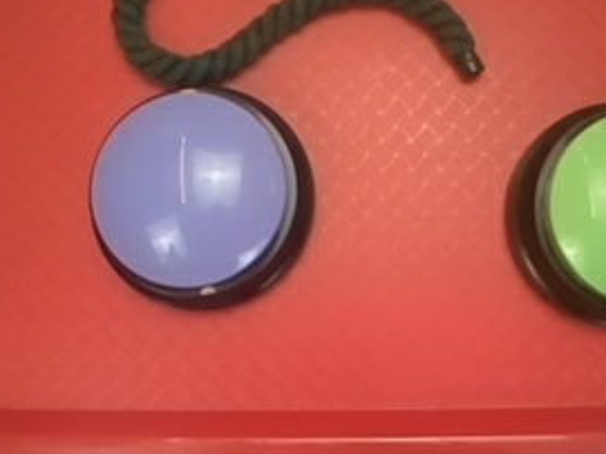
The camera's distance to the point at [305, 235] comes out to 0.285 m.
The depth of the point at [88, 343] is 0.303 m.
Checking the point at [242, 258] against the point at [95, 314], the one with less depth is the point at [242, 258].
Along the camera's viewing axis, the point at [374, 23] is 0.310 m out.
